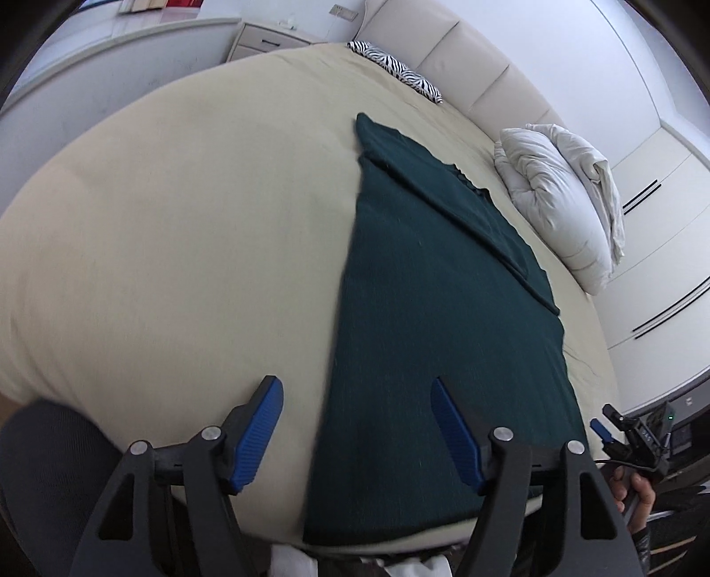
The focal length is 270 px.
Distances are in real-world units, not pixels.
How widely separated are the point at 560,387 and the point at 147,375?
1.559ft

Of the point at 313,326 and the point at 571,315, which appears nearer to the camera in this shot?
the point at 313,326

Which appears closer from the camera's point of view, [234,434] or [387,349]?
[234,434]

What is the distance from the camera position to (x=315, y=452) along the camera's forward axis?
0.119 meters

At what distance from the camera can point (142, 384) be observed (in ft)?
0.289

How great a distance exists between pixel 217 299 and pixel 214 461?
3.42 inches

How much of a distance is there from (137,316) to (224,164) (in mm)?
131

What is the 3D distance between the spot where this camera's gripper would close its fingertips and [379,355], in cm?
3.7

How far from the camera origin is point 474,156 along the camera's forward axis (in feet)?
2.597

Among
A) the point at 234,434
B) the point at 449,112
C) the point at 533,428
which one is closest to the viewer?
the point at 234,434

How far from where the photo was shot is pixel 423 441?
15.1 cm

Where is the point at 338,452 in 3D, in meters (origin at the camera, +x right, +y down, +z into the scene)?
(-0.008, 0.073, 0.123)

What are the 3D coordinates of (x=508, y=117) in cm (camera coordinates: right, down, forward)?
(105.7, -130.1, 130.3)

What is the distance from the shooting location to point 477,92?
1.225m

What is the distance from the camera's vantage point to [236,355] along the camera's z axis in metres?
0.121

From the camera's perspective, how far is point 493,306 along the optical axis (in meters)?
0.289

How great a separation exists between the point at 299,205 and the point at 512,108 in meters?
1.988

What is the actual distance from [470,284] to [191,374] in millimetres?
268

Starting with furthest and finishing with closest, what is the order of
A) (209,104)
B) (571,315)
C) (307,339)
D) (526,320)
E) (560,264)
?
(560,264)
(571,315)
(526,320)
(209,104)
(307,339)

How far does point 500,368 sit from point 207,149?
0.334m

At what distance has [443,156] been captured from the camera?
50.2 cm

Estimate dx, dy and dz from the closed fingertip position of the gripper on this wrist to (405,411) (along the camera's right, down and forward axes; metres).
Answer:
(0.031, 0.029, 0.024)

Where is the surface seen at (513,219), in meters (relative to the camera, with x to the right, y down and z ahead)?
(0.414, -0.227, 0.597)

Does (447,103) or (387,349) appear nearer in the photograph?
(387,349)

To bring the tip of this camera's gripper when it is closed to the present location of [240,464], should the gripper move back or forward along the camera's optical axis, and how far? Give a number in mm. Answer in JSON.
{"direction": "back", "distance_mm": 67}

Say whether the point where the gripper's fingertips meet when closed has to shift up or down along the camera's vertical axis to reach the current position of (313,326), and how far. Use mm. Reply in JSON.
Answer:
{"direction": "up", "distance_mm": 24}

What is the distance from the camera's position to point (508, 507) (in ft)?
0.142
